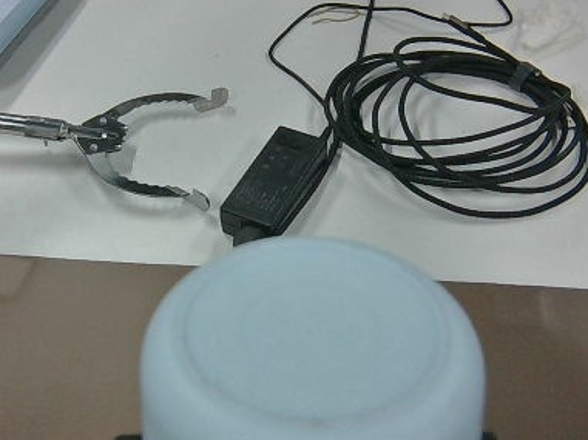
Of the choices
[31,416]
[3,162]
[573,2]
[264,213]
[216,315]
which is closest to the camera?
[216,315]

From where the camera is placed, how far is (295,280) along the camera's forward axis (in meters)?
0.125

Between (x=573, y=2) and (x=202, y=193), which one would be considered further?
(x=573, y=2)

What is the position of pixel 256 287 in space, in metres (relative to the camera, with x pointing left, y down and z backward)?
(0.006, 0.012, -0.123)

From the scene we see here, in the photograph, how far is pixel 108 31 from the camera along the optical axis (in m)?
0.746

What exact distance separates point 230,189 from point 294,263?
46.9cm

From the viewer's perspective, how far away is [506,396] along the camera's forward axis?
39.0 cm

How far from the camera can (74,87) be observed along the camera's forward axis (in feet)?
2.238

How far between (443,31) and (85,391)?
530 mm

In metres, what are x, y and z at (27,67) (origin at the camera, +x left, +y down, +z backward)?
(0.268, -0.153, -0.704)

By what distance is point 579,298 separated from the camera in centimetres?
43.2

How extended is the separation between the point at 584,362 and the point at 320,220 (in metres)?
0.232

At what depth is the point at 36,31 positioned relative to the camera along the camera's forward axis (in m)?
0.745

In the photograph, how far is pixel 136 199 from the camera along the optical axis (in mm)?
586

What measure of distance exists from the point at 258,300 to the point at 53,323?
12.94 inches

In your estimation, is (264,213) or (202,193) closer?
(264,213)

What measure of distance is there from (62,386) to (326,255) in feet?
0.998

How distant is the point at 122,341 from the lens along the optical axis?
40.9 centimetres

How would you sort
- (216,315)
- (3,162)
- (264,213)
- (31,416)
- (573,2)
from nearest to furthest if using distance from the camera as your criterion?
(216,315) < (31,416) < (264,213) < (3,162) < (573,2)

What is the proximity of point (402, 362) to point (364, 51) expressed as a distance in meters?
0.641

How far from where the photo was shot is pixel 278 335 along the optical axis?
0.378 ft

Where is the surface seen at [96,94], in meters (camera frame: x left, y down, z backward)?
(0.189, -0.120, -0.675)

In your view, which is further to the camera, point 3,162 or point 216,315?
point 3,162
